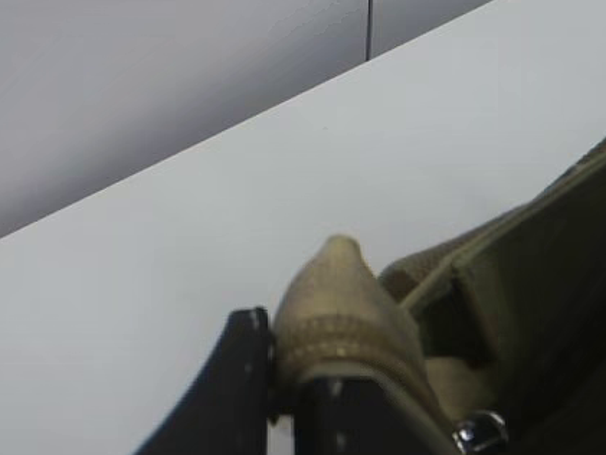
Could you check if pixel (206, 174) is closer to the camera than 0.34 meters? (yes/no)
no

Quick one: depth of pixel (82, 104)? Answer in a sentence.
Pixel (82, 104) sits about 0.494 meters away.

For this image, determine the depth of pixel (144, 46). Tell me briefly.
0.499 meters, roughly.

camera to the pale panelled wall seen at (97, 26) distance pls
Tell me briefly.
0.464 meters, roughly.

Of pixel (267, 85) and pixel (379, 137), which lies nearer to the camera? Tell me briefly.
Closer: pixel (379, 137)

